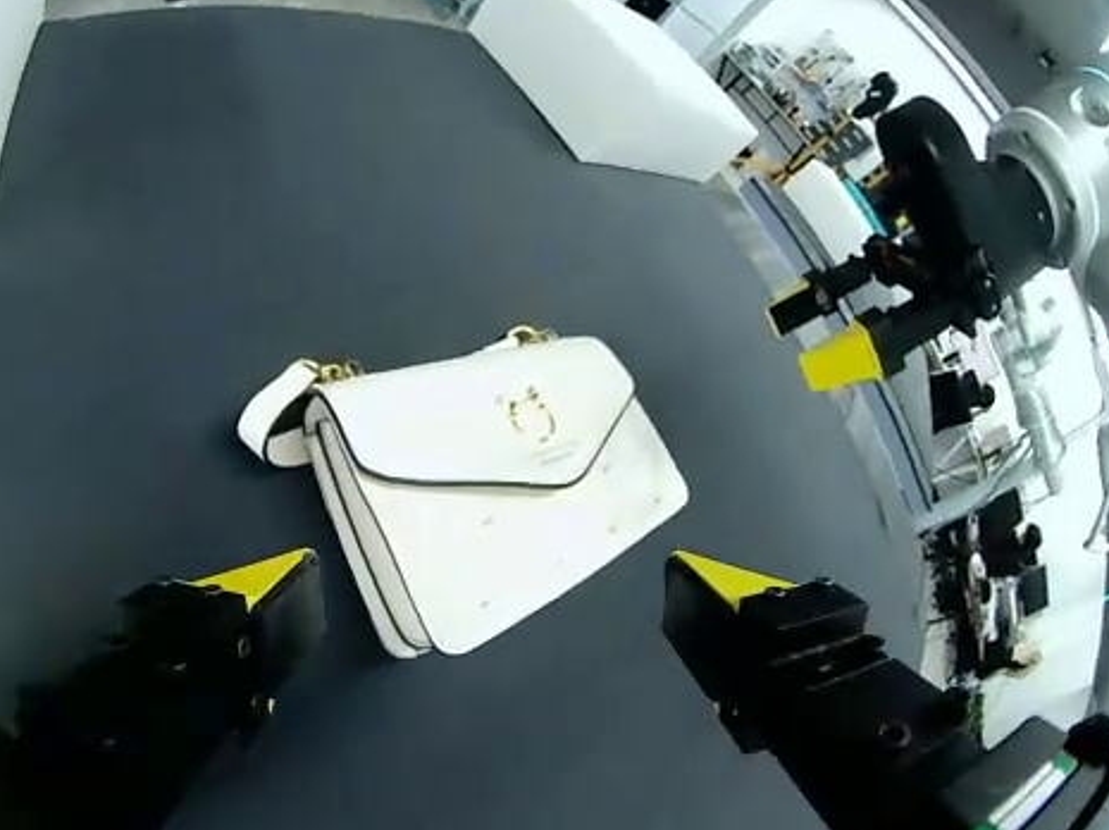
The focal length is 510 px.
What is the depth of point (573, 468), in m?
0.265
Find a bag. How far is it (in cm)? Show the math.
Position in the image: (485, 482)
Opposite edges: (409, 367), (564, 594)
Span in pixels = √((564 - 409)² + (594 - 367)²) = 275 px
True span ≈ 13.6 cm
Depth = focal length · true span / span in pixels = 510 · 13.6 / 275 = 25.2 cm
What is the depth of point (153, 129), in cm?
28.9
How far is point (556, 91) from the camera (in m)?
0.565
